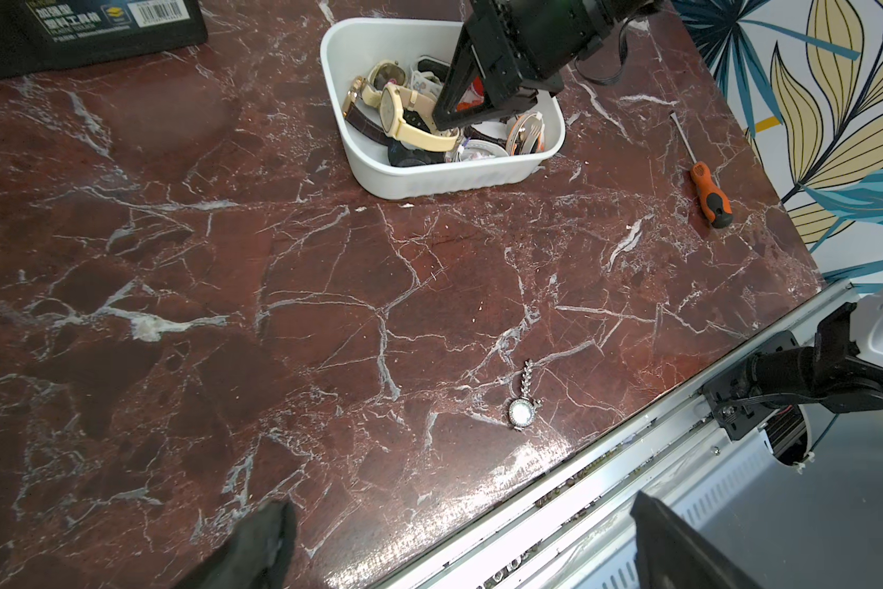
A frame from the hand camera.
Q1. Q: in the gripper's own frame, how should the end effector translate to align with the white storage box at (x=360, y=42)?
A1. left by 104 mm, up by 156 mm

Q2. Still short of the white storage box after the jaws advance 200 mm straight ahead? Yes or no?
A2. yes

Q3. Give the depth of the watch at (x=402, y=99) relative to the camera.
A3. 368 mm

Q4. Which way should the end effector shift to line up with the watch at (x=402, y=99), left or right?
A4. left

Q5. Find how much the watch at (x=402, y=99) is above or below the end effector axis, per the wrist camera.
A5. up by 109 mm

